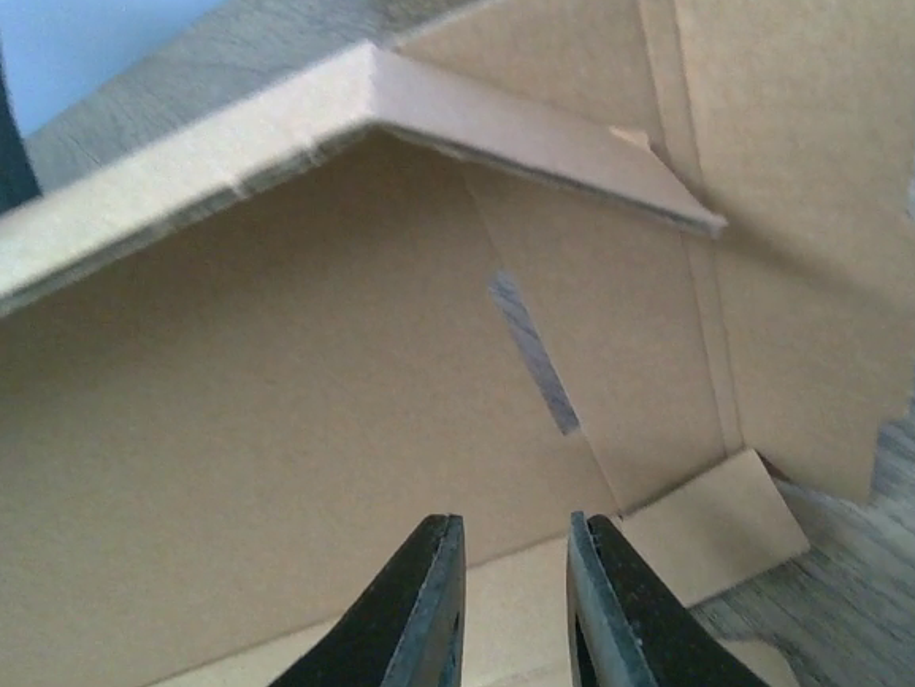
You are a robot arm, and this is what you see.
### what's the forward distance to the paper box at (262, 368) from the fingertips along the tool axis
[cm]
roughly 2.2 centimeters

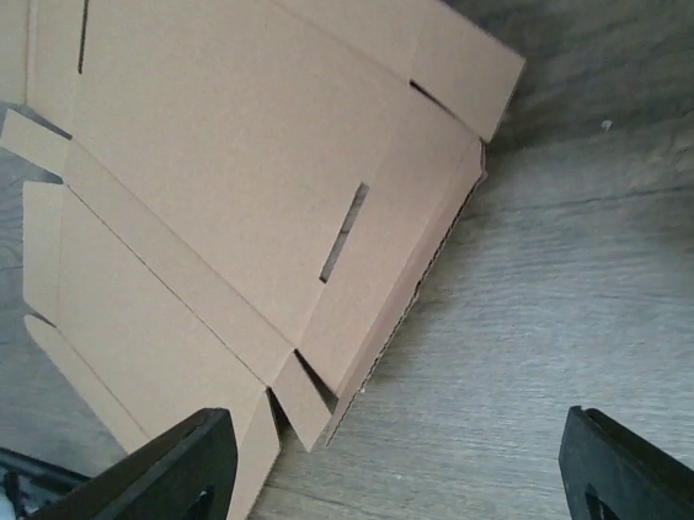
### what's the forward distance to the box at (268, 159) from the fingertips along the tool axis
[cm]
roughly 13.8 centimeters

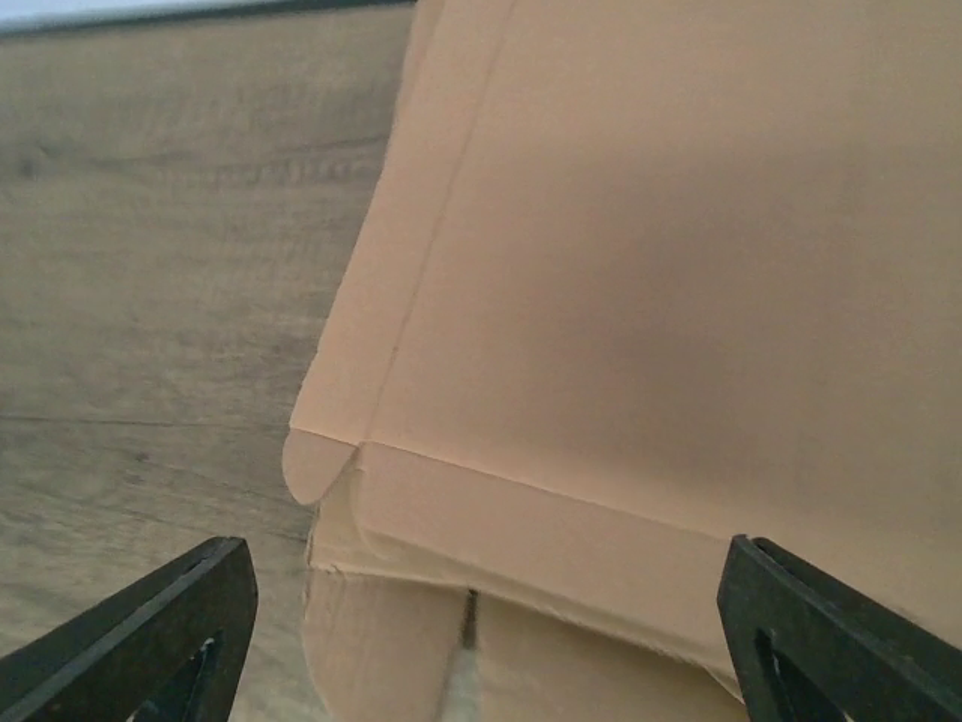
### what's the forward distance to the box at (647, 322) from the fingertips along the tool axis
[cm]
roughly 10.1 centimeters

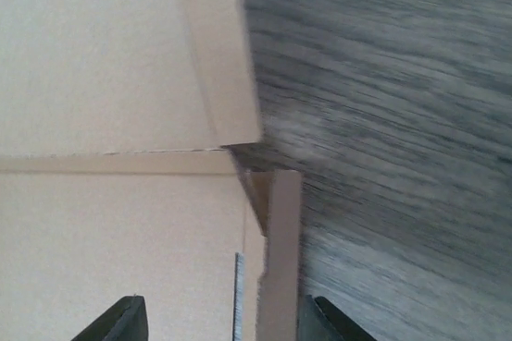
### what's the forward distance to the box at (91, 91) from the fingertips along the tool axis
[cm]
roughly 7.7 centimeters

